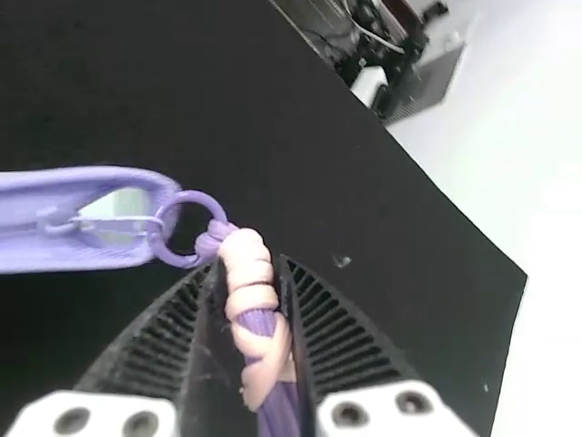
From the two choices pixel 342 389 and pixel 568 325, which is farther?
pixel 568 325

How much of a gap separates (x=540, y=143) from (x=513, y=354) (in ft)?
1.176

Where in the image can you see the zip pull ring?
(187,228)

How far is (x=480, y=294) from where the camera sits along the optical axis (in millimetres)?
520

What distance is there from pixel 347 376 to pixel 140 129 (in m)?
0.295

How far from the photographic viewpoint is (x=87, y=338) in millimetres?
289

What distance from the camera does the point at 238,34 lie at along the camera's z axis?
15.59 inches

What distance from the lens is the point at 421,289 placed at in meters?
0.467

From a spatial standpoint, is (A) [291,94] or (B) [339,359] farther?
(A) [291,94]

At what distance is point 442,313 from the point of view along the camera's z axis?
0.478m

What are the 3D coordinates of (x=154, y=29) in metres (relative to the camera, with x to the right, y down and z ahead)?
(-0.112, -0.157, 0.353)

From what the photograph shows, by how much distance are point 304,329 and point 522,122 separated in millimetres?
794

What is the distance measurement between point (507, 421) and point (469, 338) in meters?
0.121

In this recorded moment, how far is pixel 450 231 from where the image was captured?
0.509 m

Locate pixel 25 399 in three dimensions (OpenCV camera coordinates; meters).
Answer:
(-0.166, 0.118, 0.263)

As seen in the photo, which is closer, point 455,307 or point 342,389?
point 342,389

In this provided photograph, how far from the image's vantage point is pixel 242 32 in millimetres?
398

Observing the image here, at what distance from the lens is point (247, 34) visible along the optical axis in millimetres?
401
